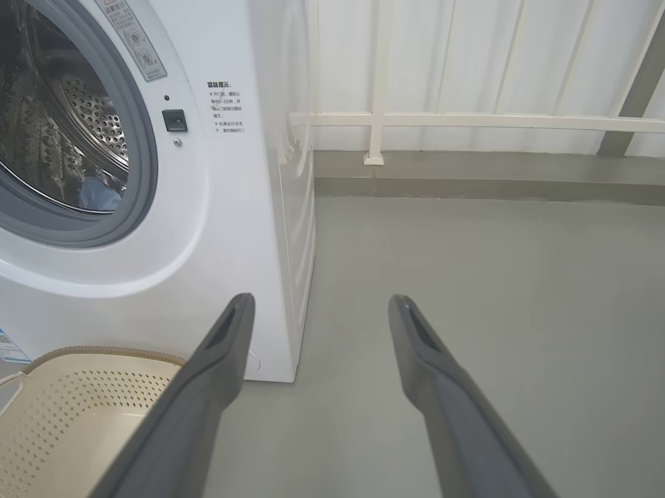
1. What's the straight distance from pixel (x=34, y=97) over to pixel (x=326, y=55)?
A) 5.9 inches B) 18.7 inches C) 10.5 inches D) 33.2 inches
D) 33.2 inches
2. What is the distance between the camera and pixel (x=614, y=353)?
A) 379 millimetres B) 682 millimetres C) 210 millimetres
B) 682 millimetres
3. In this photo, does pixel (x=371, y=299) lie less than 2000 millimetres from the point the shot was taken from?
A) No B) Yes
B) Yes
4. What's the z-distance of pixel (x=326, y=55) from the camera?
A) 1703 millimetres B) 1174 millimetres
B) 1174 millimetres
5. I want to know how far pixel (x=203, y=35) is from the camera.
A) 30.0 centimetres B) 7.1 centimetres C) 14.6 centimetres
A) 30.0 centimetres
